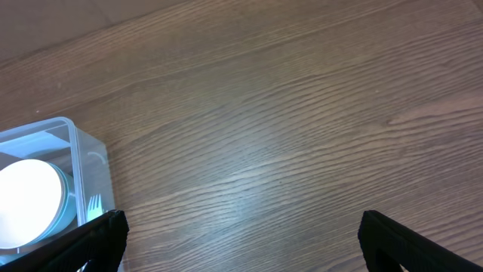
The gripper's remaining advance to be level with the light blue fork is 19 centimetres.
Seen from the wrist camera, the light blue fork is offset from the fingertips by 20 centimetres to the left.
